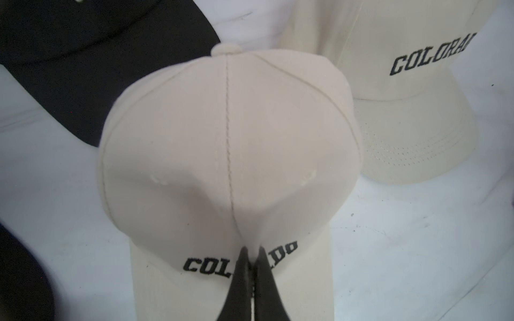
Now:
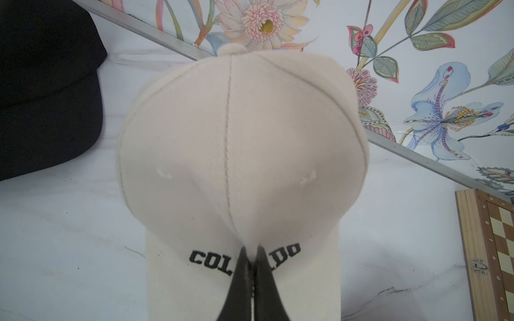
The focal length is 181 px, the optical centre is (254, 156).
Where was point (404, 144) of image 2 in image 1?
out of view
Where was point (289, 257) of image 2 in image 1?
moved
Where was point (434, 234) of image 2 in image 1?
out of view
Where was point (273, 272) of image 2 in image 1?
moved
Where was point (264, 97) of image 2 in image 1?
moved
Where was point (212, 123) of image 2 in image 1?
moved
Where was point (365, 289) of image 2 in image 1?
out of view
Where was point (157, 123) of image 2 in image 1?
moved
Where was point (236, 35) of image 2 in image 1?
out of view
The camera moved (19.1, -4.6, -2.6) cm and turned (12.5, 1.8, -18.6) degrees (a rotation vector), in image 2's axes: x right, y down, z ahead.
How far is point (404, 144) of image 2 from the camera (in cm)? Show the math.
In image 1: out of view, so can't triangulate
Depth: about 37.3 cm
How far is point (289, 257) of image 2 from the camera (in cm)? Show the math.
In image 1: it moved, so can't triangulate
Depth: about 10.9 cm
